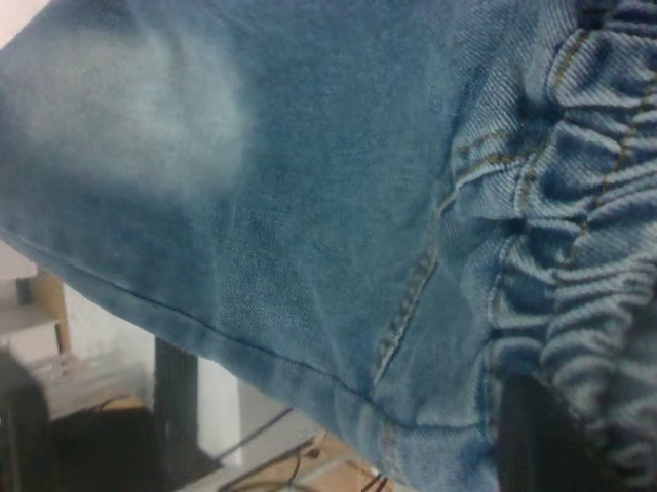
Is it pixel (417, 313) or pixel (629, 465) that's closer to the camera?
Pixel (629, 465)
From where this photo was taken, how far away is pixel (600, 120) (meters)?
About 0.123m
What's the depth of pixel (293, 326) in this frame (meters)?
About 0.202m
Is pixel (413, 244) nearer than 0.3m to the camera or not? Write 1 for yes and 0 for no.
1
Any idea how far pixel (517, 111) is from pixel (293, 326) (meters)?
About 0.101m
